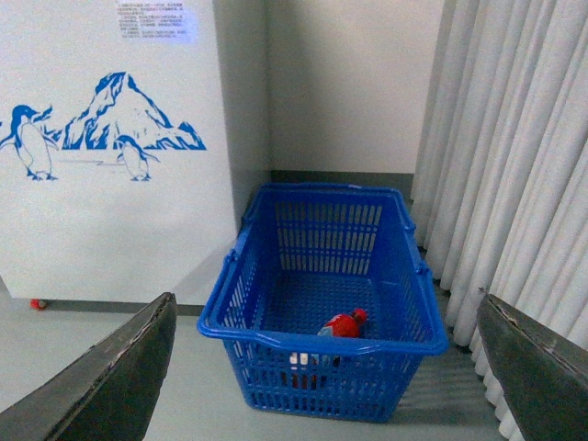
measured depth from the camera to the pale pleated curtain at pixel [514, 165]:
0.56 m
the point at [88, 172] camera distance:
0.63 m
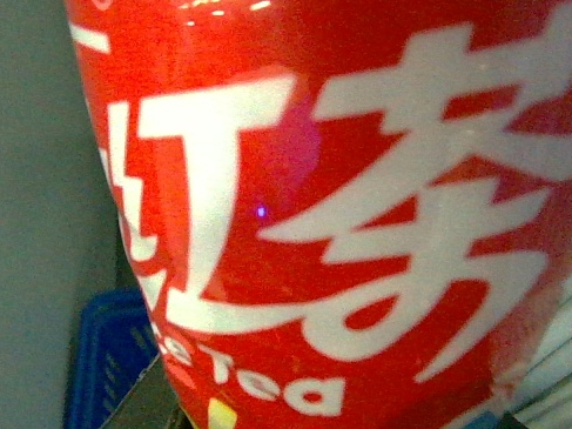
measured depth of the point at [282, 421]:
0.06 m
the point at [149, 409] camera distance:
0.07 m
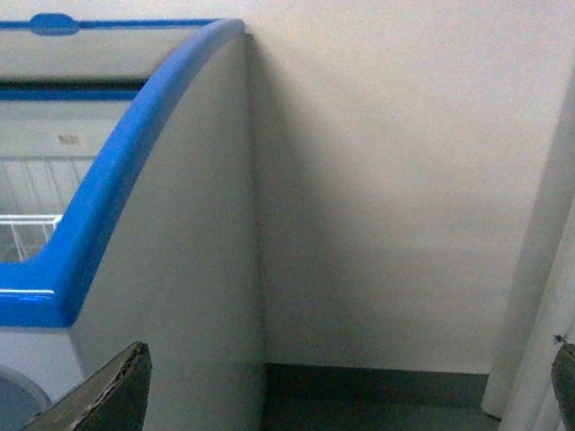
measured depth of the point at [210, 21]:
0.70 m
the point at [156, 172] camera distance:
0.39 m
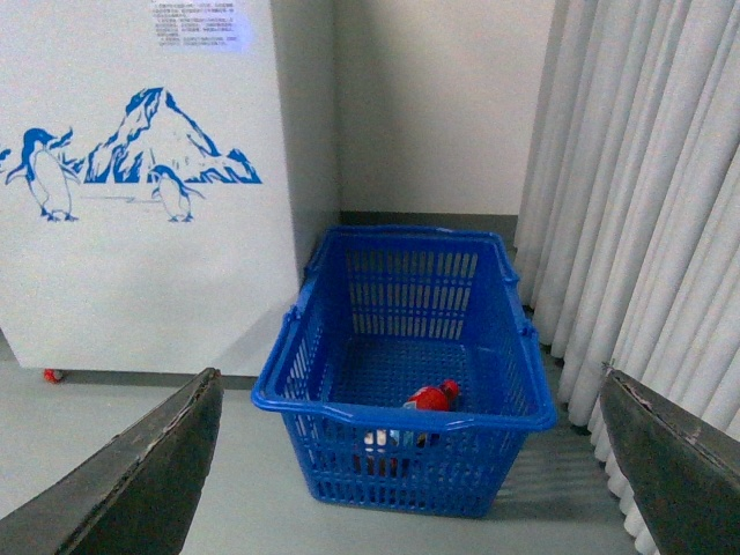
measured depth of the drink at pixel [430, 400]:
0.74 m
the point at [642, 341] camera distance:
0.59 m
